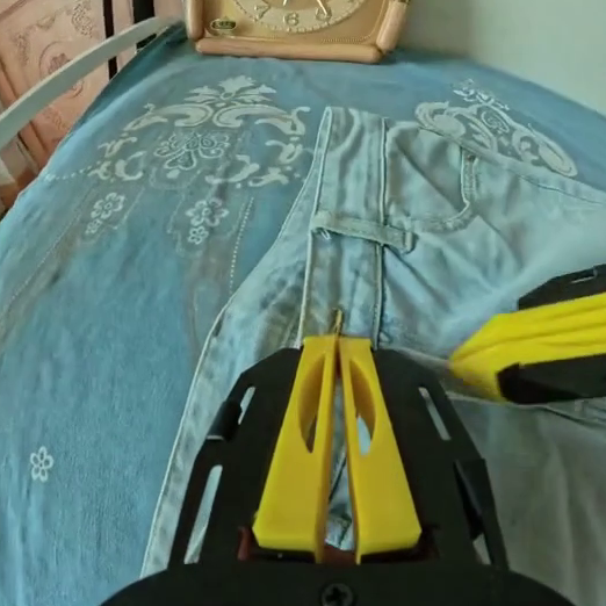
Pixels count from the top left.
### Guess how far the spot at pixel (117,482) is from the lens. Give it in inches.
6.9 inches.

### For this photo, is the spot at pixel (332,260) or the spot at pixel (420,102) closer to the camera?
The spot at pixel (332,260).

### Find the distance between the jeans at (425,247) and the camera. Give it in inches.
9.4 inches.

### For the log: distance between the jeans at (425,247) and the spot at pixel (117,482), in inches?
10.9 inches.

### Compared with the spot at pixel (142,168), is the spot at pixel (574,432) closer to the camera?
Yes.

### Tell me the distance between the camera and the spot at pixel (605,467). Give it in inches.
5.5 inches.

